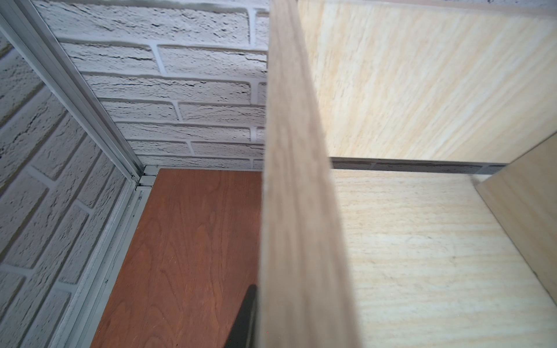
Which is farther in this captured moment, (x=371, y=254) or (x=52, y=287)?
(x=52, y=287)

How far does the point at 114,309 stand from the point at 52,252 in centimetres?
13.3

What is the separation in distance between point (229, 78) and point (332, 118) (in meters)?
0.271

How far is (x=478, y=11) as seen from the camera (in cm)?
7.6

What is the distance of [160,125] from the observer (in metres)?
0.403

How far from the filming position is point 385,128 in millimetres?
118

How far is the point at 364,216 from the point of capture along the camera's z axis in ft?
0.447

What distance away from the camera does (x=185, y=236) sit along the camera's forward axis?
1.268 ft

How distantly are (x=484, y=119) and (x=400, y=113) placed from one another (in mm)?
52

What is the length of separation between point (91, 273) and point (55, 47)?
368mm

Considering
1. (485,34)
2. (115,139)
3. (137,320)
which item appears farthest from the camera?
(115,139)

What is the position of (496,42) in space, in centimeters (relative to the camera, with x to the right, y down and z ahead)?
(9.5, -5.4, 8.3)

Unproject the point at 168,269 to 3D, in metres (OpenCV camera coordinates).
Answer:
(-0.192, 0.157, 0.353)

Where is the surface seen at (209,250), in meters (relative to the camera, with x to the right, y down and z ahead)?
(-0.126, 0.132, 0.375)

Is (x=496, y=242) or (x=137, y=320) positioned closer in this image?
(x=496, y=242)

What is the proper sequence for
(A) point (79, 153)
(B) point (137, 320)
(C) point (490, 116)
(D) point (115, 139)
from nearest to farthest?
(C) point (490, 116) < (B) point (137, 320) < (A) point (79, 153) < (D) point (115, 139)

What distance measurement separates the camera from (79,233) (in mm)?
363

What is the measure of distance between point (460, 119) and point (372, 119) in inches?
2.04

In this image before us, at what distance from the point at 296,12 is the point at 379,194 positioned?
124 millimetres

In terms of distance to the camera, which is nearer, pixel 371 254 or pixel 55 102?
pixel 371 254

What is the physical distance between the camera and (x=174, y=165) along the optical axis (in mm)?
498

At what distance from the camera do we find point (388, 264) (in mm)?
122

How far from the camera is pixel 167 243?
376mm
